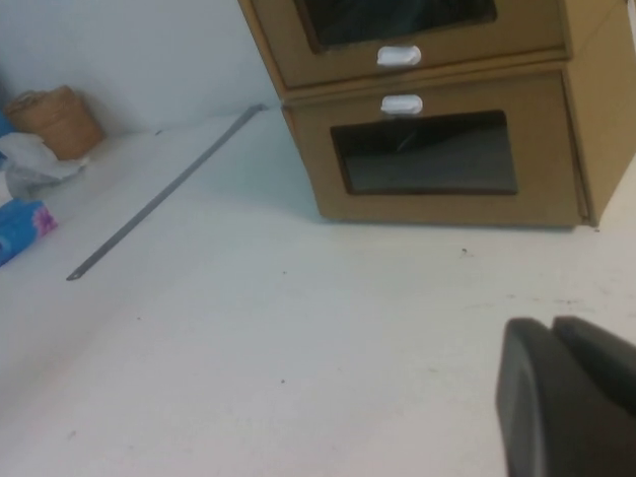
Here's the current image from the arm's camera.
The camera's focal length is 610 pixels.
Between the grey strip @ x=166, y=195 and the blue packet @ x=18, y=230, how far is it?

Roughly 23.9 cm in a straight line.

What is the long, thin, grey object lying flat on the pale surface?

It is a flat grey strip, a bit like a ruler.

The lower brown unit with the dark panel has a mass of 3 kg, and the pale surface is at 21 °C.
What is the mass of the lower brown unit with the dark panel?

3 kg

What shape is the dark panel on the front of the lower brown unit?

Roughly rectangular

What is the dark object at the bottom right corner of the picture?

It looks like part of the gripper holding the camera.

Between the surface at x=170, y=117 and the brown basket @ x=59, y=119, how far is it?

It's about 25.1 cm.

